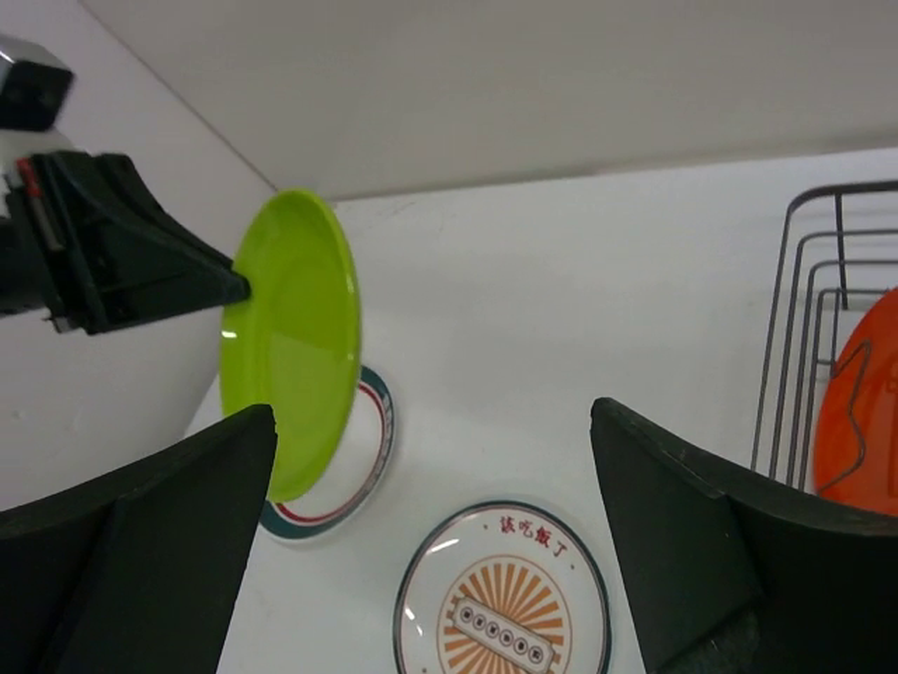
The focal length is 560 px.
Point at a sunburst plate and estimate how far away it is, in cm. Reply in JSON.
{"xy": [504, 596], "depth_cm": 43.1}
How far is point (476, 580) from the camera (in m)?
0.447
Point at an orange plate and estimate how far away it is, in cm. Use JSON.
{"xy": [863, 393], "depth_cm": 32.5}
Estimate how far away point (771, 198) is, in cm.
49.9
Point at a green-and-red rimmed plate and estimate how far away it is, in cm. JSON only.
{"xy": [368, 448], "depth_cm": 57.1}
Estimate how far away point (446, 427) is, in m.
0.542
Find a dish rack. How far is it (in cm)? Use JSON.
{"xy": [801, 281], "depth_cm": 44.7}
